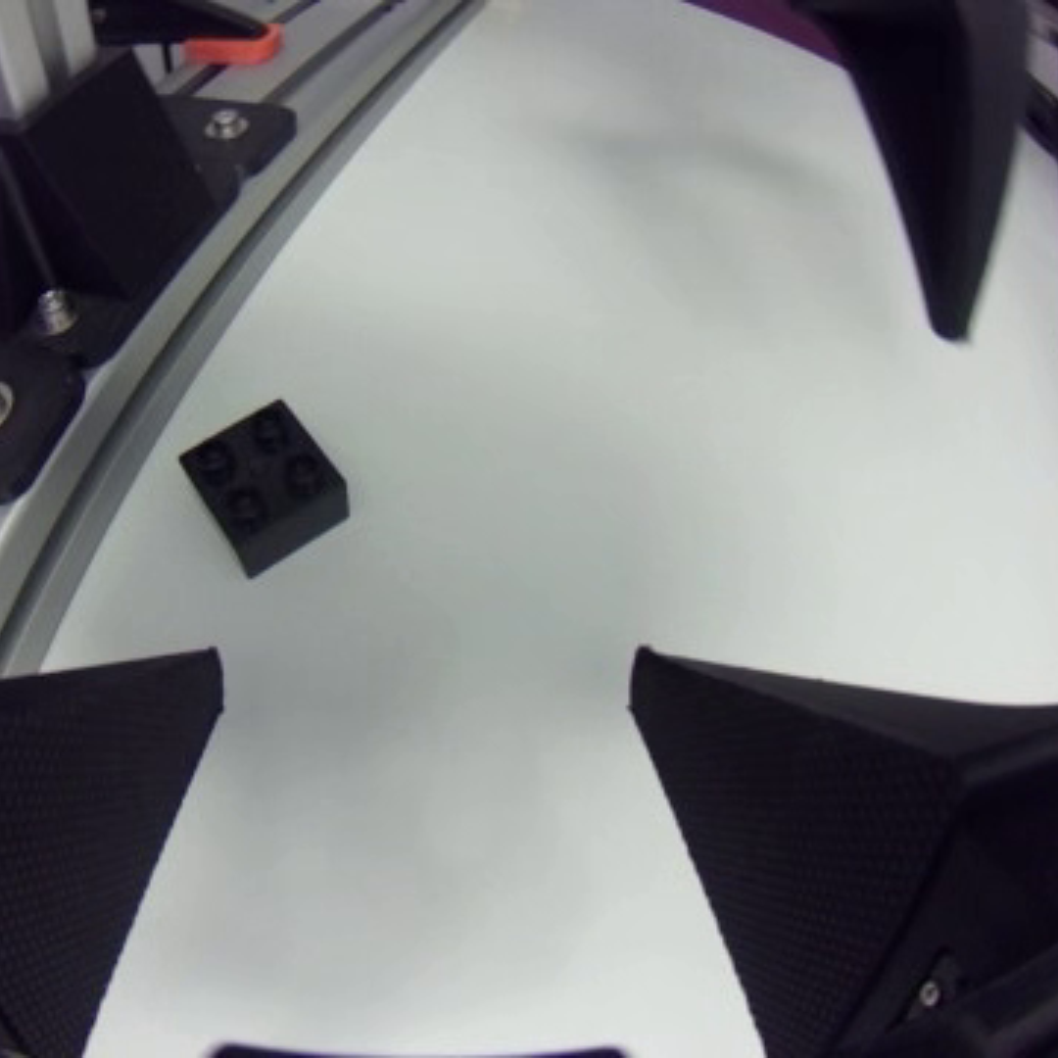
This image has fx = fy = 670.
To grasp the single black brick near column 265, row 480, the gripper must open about 3 cm.
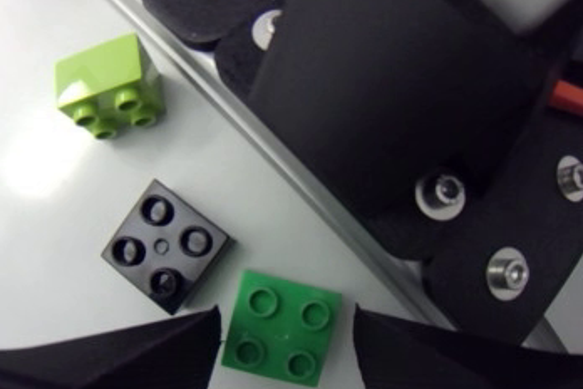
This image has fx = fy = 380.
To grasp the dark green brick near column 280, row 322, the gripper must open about 3 cm.
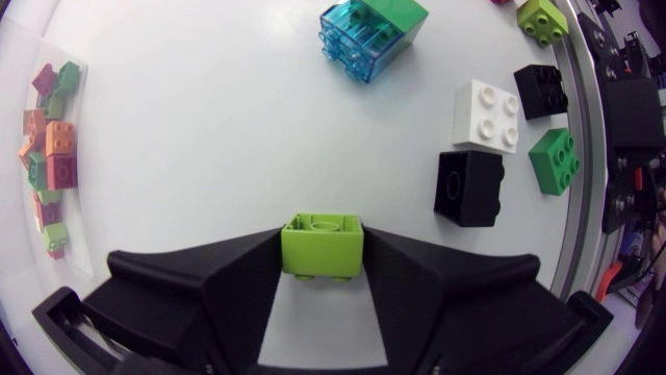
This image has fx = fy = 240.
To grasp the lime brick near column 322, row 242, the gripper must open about 3 cm.
